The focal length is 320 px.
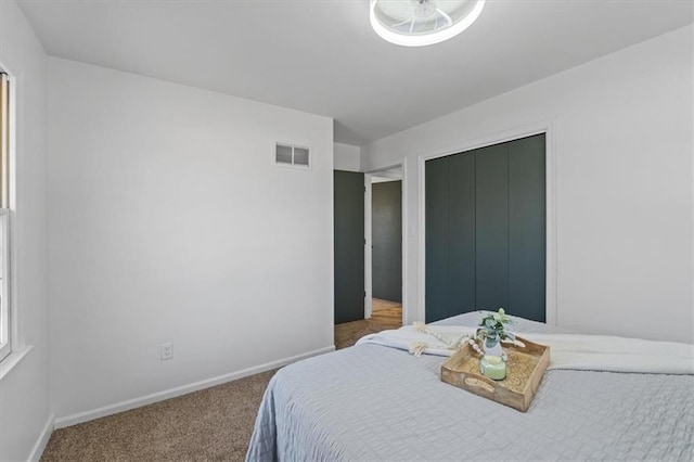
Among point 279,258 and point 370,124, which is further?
point 370,124

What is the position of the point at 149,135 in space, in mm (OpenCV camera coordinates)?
(-1455, -705, 2348)

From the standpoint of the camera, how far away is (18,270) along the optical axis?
1598 mm

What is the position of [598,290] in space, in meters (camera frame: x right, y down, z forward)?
(1.72, 0.40, 2.19)

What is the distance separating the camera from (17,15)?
1587 millimetres

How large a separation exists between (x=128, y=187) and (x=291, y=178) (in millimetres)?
1294

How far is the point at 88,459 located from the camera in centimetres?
178

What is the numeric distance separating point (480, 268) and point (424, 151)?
1377 millimetres

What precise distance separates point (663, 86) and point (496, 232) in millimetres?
1417

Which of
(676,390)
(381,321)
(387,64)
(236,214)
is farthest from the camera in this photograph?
(381,321)

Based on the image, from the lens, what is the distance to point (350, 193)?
4395 millimetres

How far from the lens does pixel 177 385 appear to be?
8.11 feet

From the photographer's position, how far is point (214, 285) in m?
2.62

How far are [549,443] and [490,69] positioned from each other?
228 centimetres

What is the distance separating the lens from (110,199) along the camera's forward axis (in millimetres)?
2211

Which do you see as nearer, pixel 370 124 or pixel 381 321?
pixel 370 124

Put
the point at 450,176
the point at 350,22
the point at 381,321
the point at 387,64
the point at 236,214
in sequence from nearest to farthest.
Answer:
the point at 350,22, the point at 387,64, the point at 236,214, the point at 450,176, the point at 381,321

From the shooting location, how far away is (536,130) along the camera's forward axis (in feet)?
8.25

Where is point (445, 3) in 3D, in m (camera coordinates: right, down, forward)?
(0.44, -1.03, 1.44)

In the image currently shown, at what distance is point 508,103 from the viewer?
106 inches

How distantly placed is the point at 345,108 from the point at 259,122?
807 millimetres

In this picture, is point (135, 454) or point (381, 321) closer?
point (135, 454)

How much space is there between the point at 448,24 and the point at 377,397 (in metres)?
1.63
